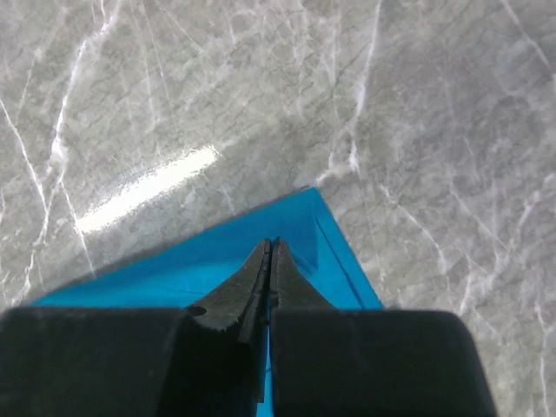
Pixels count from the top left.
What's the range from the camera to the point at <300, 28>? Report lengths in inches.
approx. 8.8 inches
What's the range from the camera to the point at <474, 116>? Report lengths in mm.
approx. 230 millimeters
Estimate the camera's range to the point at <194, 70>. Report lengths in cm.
approx. 23.3 centimeters
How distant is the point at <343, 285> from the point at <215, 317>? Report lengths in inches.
approx. 8.0 inches
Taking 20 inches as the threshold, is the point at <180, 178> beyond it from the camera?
no
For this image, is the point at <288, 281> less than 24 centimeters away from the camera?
yes
